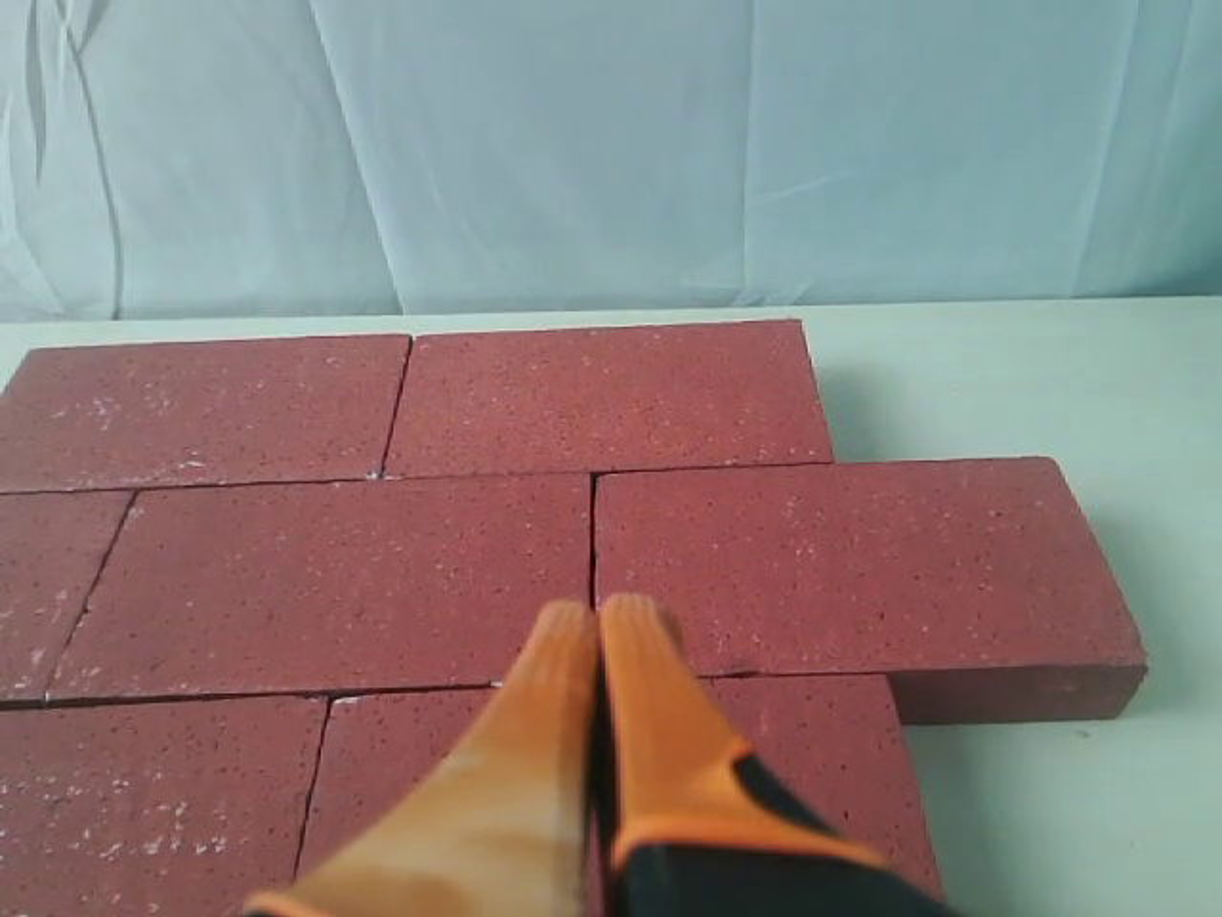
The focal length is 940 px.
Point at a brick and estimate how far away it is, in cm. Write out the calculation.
Location: (344, 572)
Edge pixels: (88, 598), (588, 576)
Span in the image = √((588 - 88)² + (598 - 576)²) = 500 px
Physical span ≈ 23.7 cm
Depth = focal length · physical span / span in the image = 940 · 23.7 / 500 = 44.6 cm
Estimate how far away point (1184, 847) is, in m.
0.395
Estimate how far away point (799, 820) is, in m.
0.072
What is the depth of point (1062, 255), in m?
0.624
